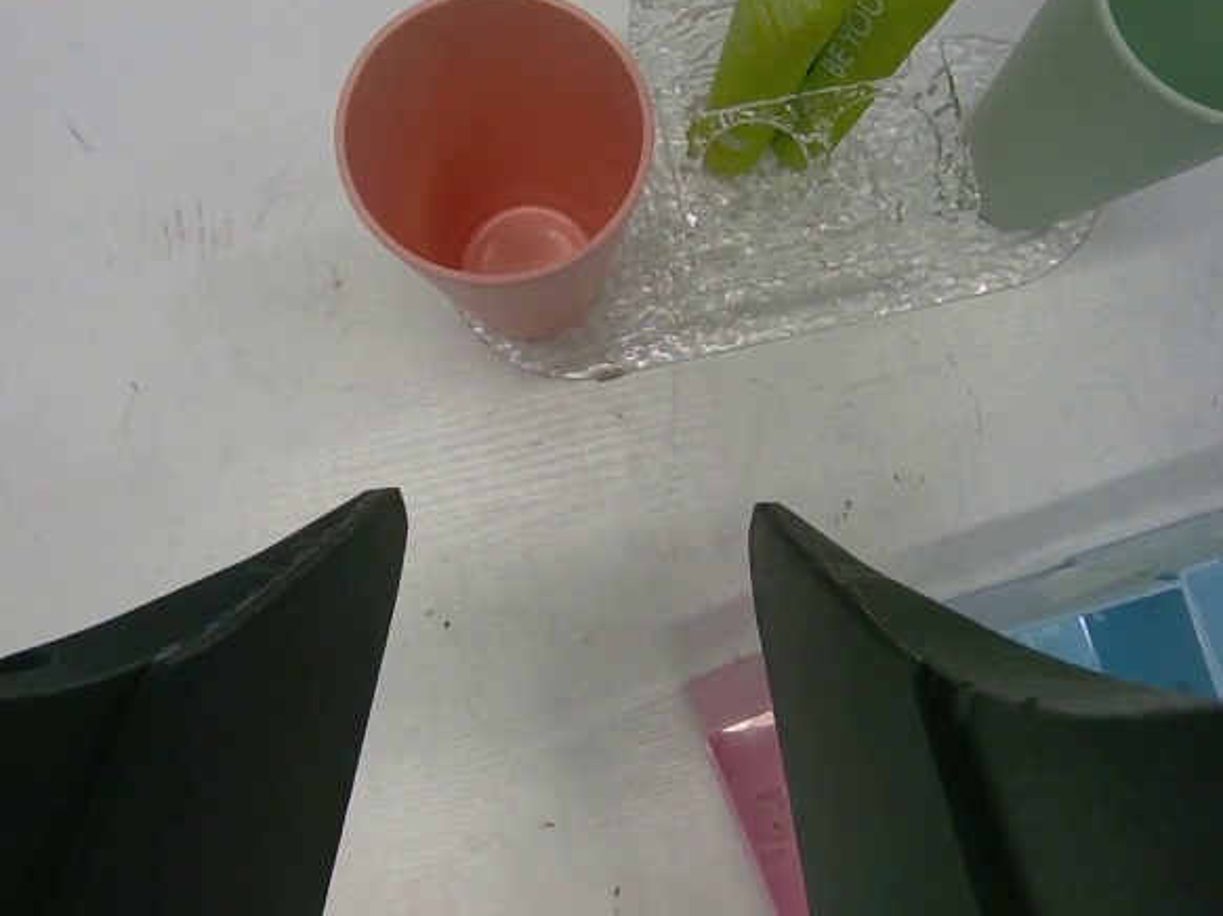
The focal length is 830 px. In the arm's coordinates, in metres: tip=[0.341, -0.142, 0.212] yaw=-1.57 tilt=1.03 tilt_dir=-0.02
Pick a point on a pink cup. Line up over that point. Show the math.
Pink cup: at (494, 112)
Where the gripper would land: (581, 531)
Gap right in the image ≈ -0.031 m
Gap up in the image ≈ 0.142 m
Image right, in the arm's axes = (cos(yaw), sin(yaw)) = (cos(-1.57), sin(-1.57)) = (0.001, -1.000)
Image up, in the arm's axes = (-sin(yaw), cos(yaw)) = (1.000, 0.001)
Move = gap right * image right + gap up * image up = -0.031 * (0.001, -1.000) + 0.142 * (1.000, 0.001) = (0.142, 0.031) m
Goal = tip + move = (0.341, -0.142) + (0.142, 0.031) = (0.483, -0.111) m
Length of the move = sqrt(0.142^2 + 0.031^2) = 0.145 m
Lined up to begin with (within 0.02 m)? 0.145 >= 0.02, so no
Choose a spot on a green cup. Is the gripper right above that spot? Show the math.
Green cup: at (1139, 76)
Where the gripper would land: (581, 531)
Gap right in the image ≈ 0.158 m
Gap up in the image ≈ 0.126 m
Image right, in the arm's axes = (cos(yaw), sin(yaw)) = (cos(-1.57), sin(-1.57)) = (0.001, -1.000)
Image up, in the arm's axes = (-sin(yaw), cos(yaw)) = (1.000, 0.001)
Move = gap right * image right + gap up * image up = 0.158 * (0.001, -1.000) + 0.126 * (1.000, 0.001) = (0.126, -0.158) m
Goal = tip + move = (0.341, -0.142) + (0.126, -0.158) = (0.467, -0.300) m
Length of the move = sqrt(0.126^2 + (-0.158)^2) = 0.202 m
Lined up (within 0.02 m)? 0.202 >= 0.02, so no
